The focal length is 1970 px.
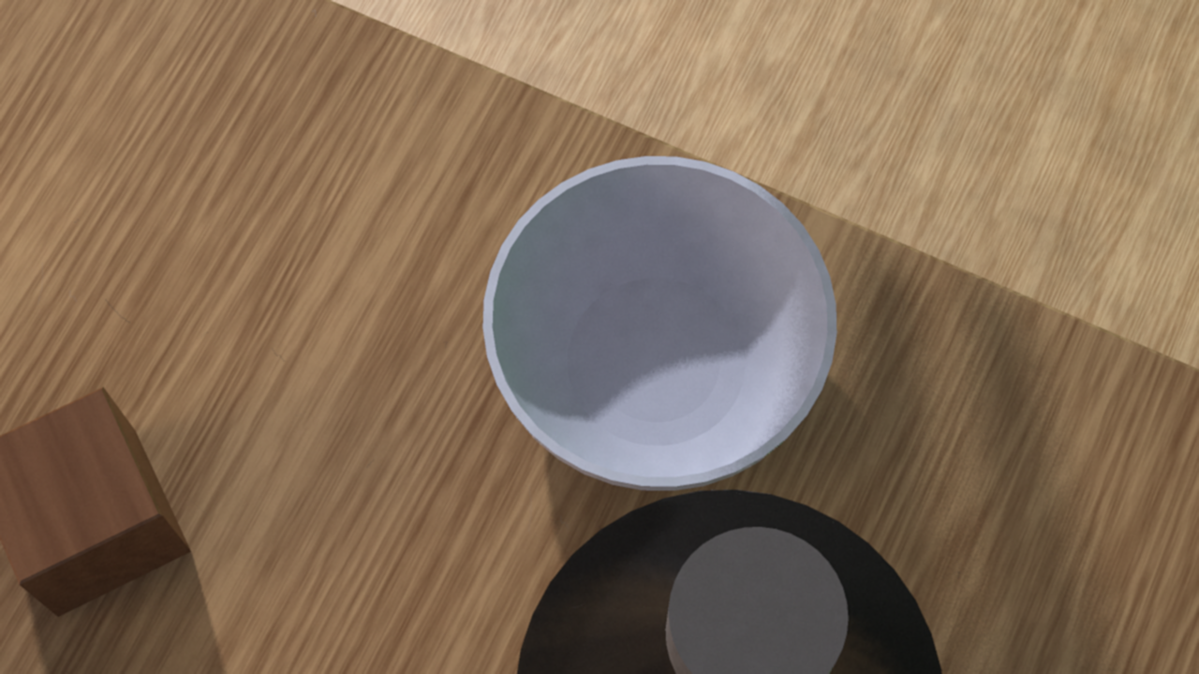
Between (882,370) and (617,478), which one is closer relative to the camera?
(617,478)

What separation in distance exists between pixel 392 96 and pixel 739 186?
141 mm

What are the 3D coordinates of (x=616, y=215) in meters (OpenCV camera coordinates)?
(0.006, -0.041, 0.667)

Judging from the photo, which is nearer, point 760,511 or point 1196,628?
point 760,511

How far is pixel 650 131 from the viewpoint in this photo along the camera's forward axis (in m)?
1.630

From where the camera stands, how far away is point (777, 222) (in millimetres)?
648

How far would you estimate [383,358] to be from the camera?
0.676 m

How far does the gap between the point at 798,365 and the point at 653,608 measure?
0.970ft

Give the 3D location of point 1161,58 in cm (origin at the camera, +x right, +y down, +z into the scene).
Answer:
(47.2, -23.4, 165.3)

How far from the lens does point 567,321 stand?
0.672 m

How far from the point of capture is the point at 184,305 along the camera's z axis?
26.87 inches

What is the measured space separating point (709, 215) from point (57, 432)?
0.224 metres

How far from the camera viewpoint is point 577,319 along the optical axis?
674mm

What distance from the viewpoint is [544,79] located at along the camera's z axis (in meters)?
1.647

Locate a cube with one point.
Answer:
(82,505)

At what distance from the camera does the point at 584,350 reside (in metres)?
0.672

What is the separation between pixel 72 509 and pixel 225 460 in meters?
0.067

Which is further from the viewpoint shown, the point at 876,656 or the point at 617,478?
the point at 617,478
